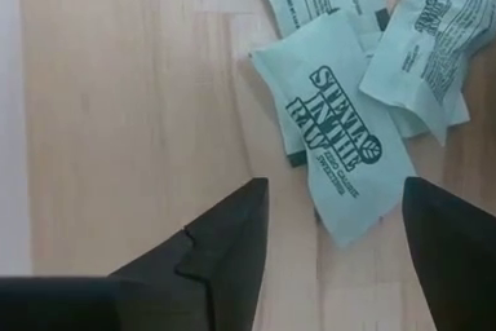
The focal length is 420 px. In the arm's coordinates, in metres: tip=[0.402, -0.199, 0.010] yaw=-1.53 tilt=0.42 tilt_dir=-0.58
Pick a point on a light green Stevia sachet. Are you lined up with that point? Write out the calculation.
Light green Stevia sachet: pixel (337, 142)
Going straight down, the gripper lands at: (320, 182)
Gap right in the image ≈ 0.005 m
Gap up in the image ≈ 0.012 m
Image right, in the arm's axes = (cos(yaw), sin(yaw)) = (cos(-1.53), sin(-1.53)) = (0.041, -0.999)
Image up, in the arm's axes = (-sin(yaw), cos(yaw)) = (0.999, 0.041)
Move = gap right * image right + gap up * image up = 0.005 * (0.041, -0.999) + 0.012 * (0.999, 0.041) = (0.012, -0.005) m
Target = tip + move = (0.402, -0.199) + (0.012, -0.005) = (0.414, -0.204) m
Length of the move = sqrt(0.012^2 + (-0.005)^2) = 0.013 m
Lined up (within 0.02 m)? 0.013 < 0.02, so yes
